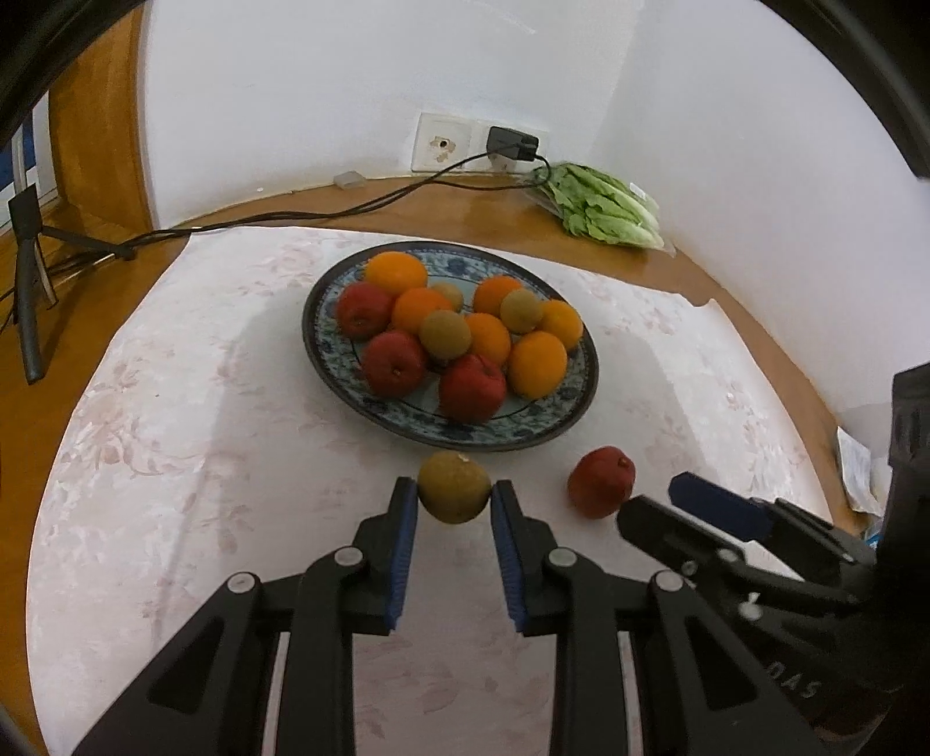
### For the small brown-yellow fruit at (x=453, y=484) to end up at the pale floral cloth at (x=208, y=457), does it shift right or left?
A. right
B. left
B

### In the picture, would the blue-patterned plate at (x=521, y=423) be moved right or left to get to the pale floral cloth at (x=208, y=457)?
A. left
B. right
A

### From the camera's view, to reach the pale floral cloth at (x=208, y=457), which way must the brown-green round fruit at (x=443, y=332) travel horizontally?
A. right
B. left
B

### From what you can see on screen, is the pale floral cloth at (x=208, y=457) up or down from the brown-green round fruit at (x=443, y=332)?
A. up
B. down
B

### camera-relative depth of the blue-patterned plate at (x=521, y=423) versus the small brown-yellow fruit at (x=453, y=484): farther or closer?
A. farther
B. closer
A

